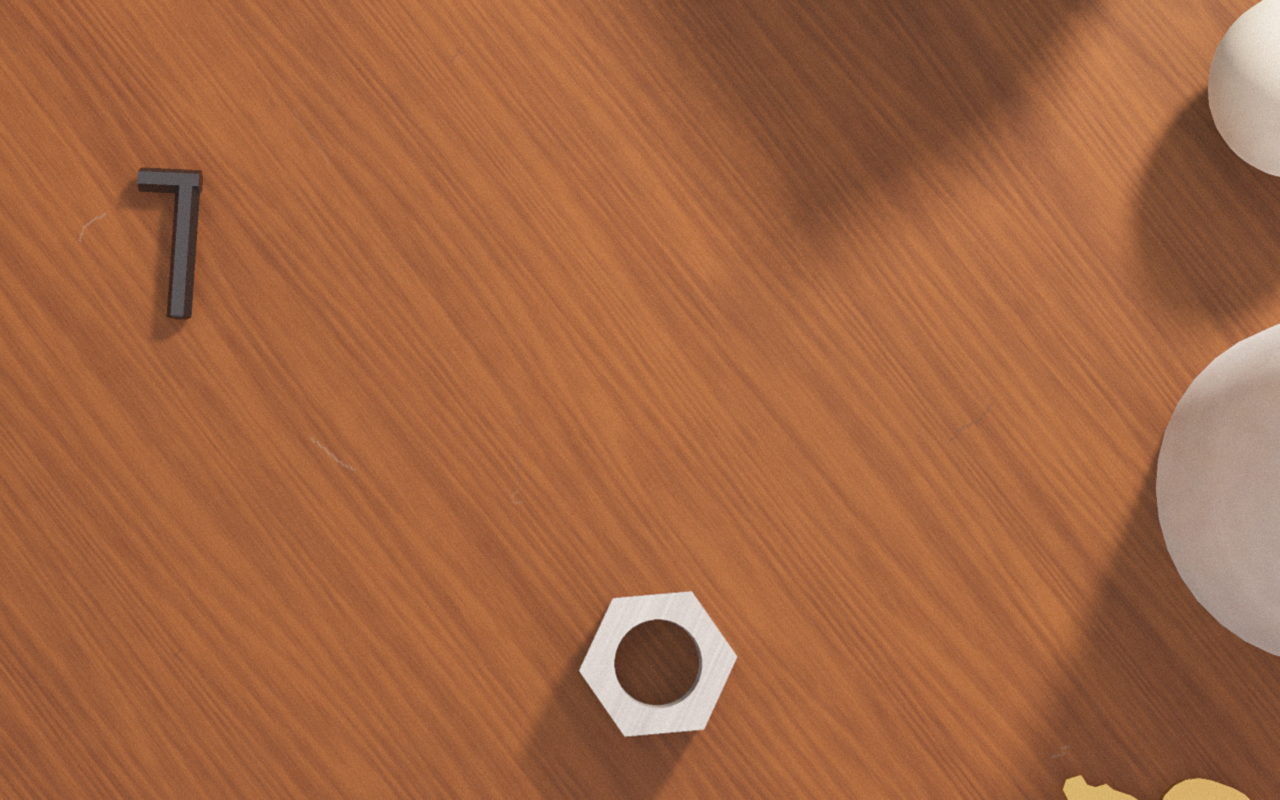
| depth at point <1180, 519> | 49.1 cm |
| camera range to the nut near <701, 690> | 48.5 cm |
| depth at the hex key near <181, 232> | 50.6 cm |
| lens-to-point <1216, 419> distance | 46.7 cm |
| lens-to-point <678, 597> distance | 48.7 cm |
